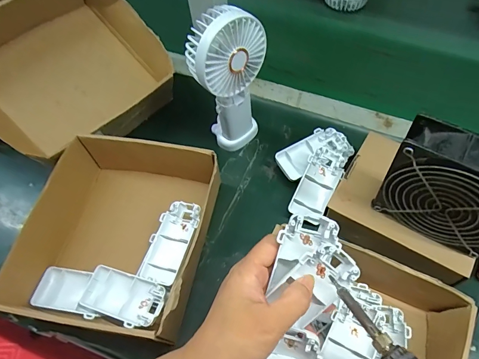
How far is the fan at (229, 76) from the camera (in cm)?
41.6
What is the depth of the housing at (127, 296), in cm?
36.4
